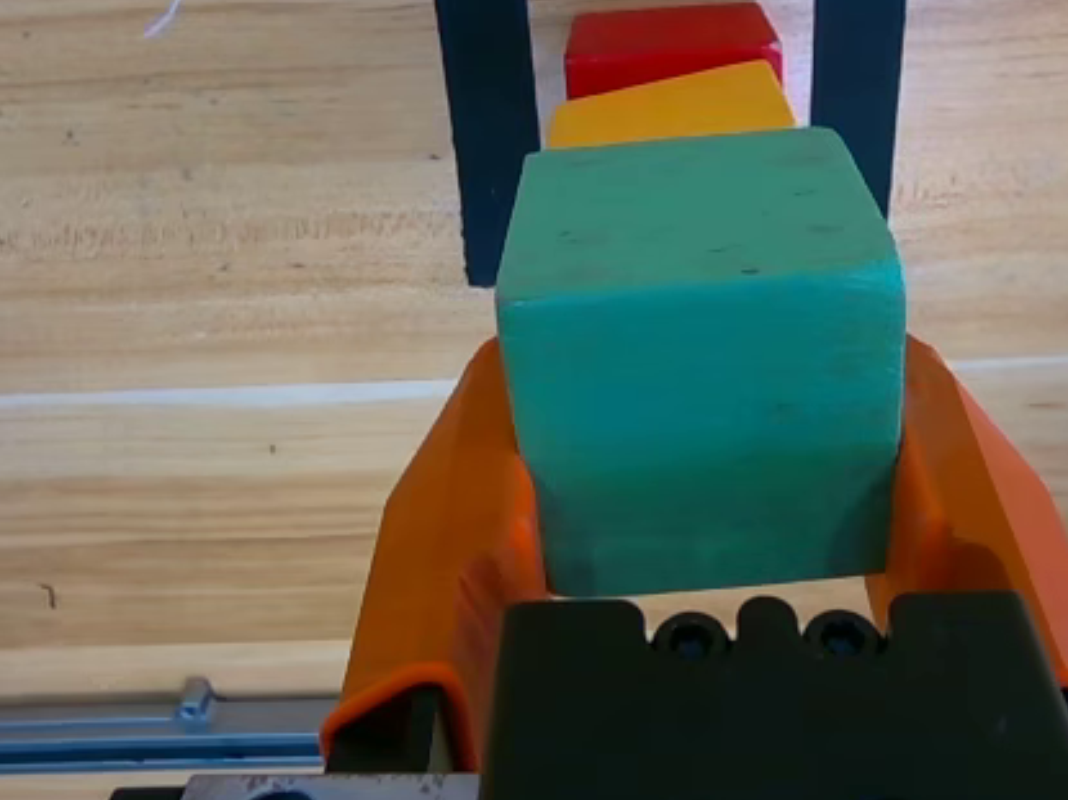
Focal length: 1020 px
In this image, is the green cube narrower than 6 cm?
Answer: yes
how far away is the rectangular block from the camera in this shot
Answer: Somewhere near 18.9 cm.
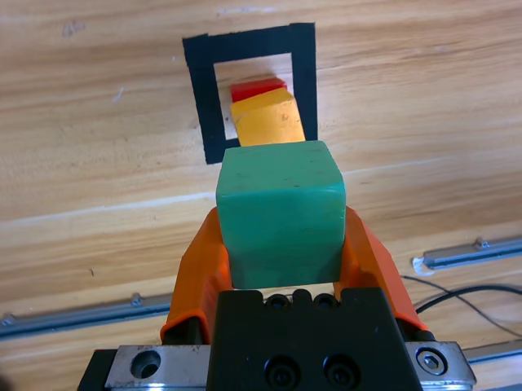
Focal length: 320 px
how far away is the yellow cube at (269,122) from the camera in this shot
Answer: Somewhere near 19.8 cm.
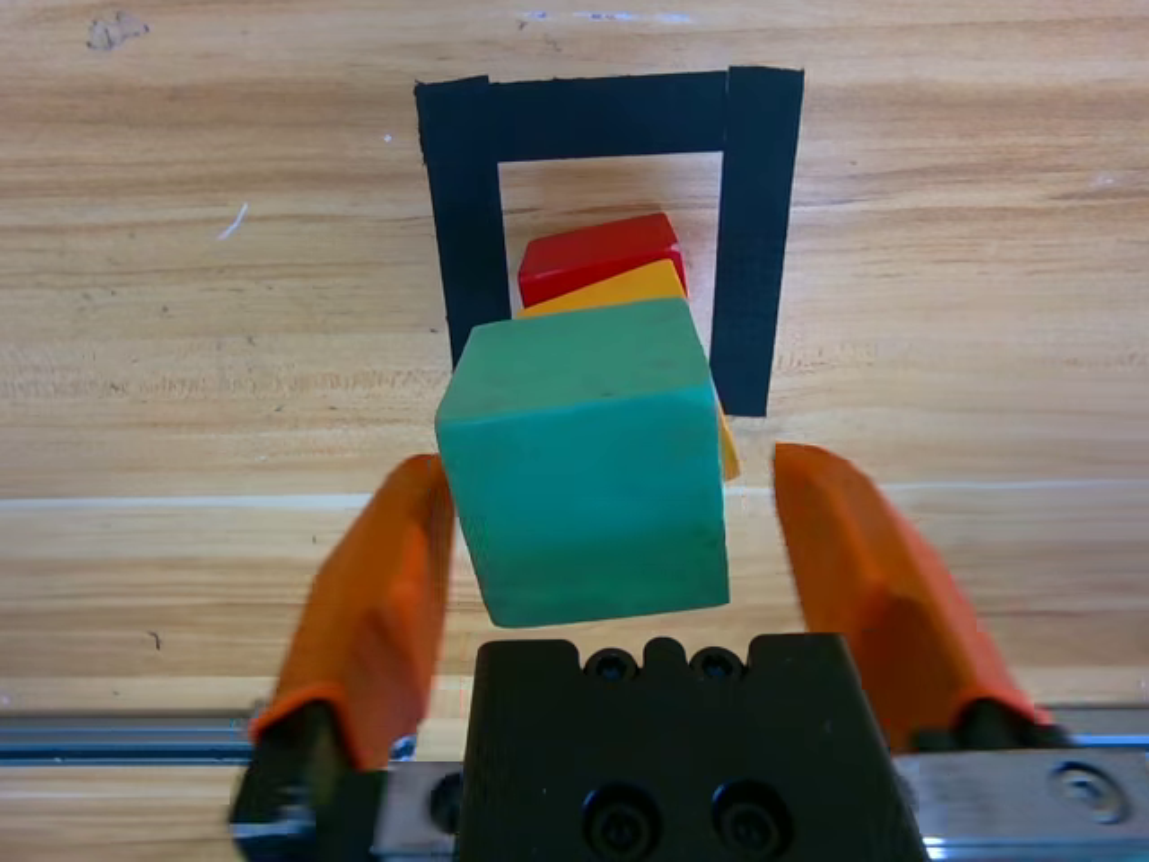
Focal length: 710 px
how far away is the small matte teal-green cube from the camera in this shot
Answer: Somewhere near 10.9 cm.
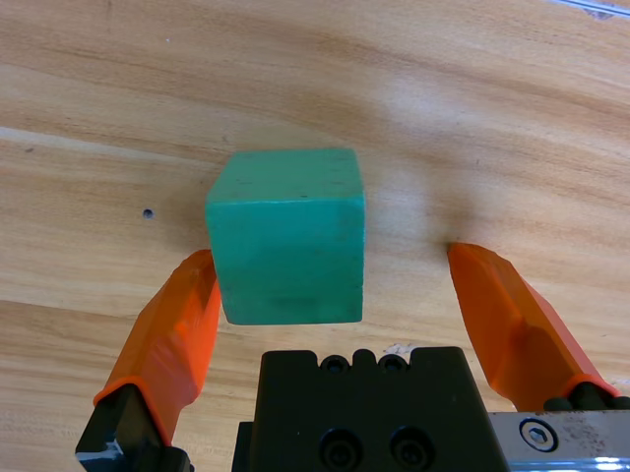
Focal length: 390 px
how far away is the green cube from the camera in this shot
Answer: Somewhere near 9.9 cm.
